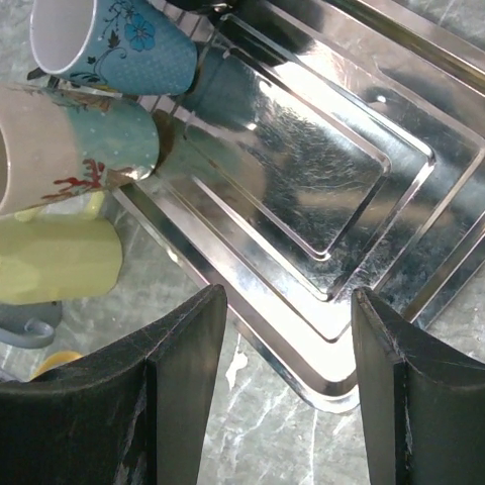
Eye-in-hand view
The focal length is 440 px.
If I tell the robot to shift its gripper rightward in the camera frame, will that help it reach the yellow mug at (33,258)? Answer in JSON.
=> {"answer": "no"}
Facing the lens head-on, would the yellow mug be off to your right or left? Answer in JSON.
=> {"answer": "right"}
